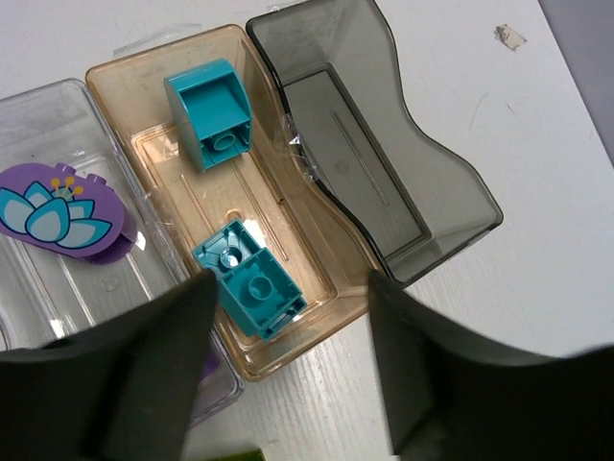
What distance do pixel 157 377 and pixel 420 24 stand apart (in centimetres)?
32.6

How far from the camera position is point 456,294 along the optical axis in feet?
0.871

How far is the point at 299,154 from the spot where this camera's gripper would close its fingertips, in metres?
0.087

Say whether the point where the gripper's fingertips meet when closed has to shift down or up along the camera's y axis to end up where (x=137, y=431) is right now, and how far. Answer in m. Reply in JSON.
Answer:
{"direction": "down", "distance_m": 0.026}

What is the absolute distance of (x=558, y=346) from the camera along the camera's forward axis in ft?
0.911

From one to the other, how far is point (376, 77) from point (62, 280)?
224 mm

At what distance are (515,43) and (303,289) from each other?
289 millimetres

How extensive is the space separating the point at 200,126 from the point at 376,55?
120 millimetres

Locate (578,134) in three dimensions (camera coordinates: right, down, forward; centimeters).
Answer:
(23.6, -8.8, 32.4)

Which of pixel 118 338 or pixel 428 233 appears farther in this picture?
pixel 428 233

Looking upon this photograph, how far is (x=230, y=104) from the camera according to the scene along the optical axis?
195 mm

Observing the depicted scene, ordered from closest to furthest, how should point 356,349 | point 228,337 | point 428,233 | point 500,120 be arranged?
1. point 228,337
2. point 356,349
3. point 428,233
4. point 500,120

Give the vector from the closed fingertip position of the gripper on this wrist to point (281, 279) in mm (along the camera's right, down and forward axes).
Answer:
(-7, 6, 45)

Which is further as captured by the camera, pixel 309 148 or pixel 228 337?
pixel 309 148

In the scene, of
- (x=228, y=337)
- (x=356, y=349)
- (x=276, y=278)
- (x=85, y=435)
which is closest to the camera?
(x=85, y=435)

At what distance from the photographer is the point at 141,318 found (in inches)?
3.67

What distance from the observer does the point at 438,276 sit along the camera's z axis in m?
0.265

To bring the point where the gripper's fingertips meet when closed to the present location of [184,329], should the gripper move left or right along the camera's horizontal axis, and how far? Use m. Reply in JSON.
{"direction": "left", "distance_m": 0.030}

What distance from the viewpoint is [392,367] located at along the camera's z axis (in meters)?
0.107

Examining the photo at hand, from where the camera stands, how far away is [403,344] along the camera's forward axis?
9.6cm

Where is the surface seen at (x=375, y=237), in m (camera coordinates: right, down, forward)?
(0.047, 0.001, 0.259)

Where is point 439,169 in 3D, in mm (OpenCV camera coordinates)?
(82, -41, 231)

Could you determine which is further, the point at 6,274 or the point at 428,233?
the point at 428,233

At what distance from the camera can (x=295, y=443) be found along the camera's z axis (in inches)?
8.70

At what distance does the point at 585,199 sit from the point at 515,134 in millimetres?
81

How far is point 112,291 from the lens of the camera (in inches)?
8.36

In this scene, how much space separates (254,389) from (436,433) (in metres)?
0.168
